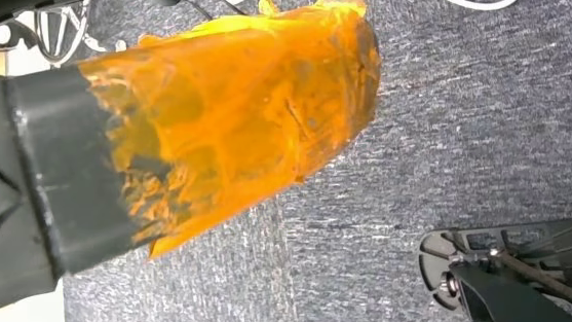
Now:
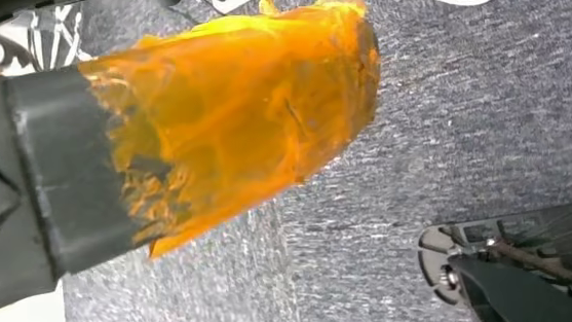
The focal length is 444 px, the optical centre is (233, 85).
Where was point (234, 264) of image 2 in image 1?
[233, 256]
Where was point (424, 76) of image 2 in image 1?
[435, 80]
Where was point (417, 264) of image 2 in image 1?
[417, 268]
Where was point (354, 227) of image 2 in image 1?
[356, 227]
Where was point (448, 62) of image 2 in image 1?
[460, 66]
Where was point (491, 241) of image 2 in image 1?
[494, 251]
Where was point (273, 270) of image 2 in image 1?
[272, 264]
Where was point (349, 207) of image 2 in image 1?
[351, 206]
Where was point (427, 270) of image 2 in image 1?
[427, 274]
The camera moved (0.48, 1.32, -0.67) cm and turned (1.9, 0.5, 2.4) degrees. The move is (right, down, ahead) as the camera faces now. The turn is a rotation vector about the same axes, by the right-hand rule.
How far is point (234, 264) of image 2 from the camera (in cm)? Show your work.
In image 1: (233, 256)
Lens distortion: small
Without the rotation = (233, 256) rotated by (-1.9, -0.5, -2.4) degrees = (237, 273)
Parallax in y = 273 - 264 = 9 px, too small to triangulate
Depth ~ 79.8 cm
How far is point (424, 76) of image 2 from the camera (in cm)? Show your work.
In image 1: (435, 80)
Lens distortion: small
Without the rotation = (435, 80) rotated by (-1.9, -0.5, -2.4) degrees = (430, 86)
Parallax in y = 86 - 76 = 10 px
Pixels from centre = 86 - 85 = 1 px
Depth = (focal length * move down - pixels from centre * move ahead) / parallax = (444 * 1.32 - 1 * (-0.67)) / 10 = (586.08 - (-0.67)) / 10 = 586.75 / 10 = 58.7 cm
